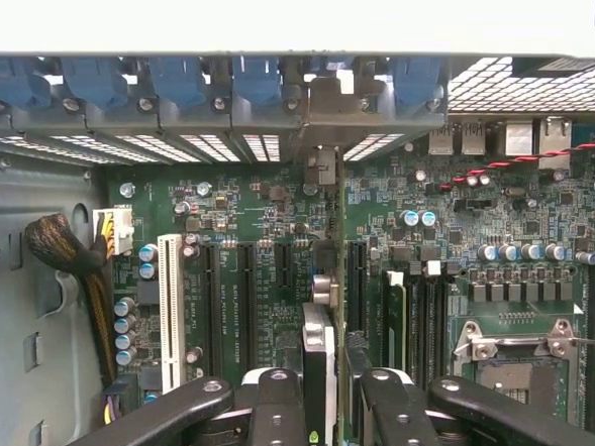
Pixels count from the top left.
(1) What's nearer the camera in this picture, point <594, 229> or point <547, 28>?
Solution: Point <547, 28> is closest.
(2) What's nearer the camera in this picture, point <211, 32> or point <206, 130>?
Solution: Point <211, 32> is closest.
(3) What's nearer the camera in this picture, point <44, 387> or point <256, 50>?
Solution: Point <256, 50> is closest.
(4) Is the separation between point <89, 34> and the camera under 0.2 m?
Solution: Yes.
(5) If you stretched a string from point <547, 28> straight to point <206, 130>, how long would it be?
Solution: Straight line: 0.088 m.
